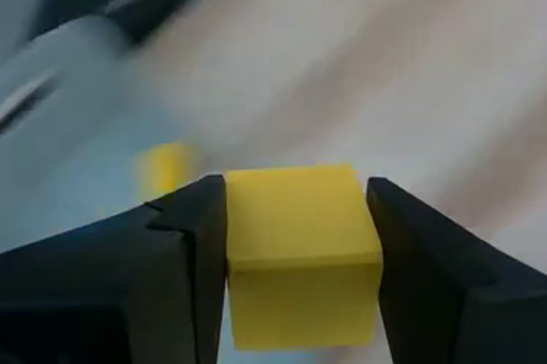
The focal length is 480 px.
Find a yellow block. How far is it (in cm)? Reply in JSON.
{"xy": [299, 247], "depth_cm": 8.9}
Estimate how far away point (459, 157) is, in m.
0.247
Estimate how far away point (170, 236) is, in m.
0.070
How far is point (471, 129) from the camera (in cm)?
25.0
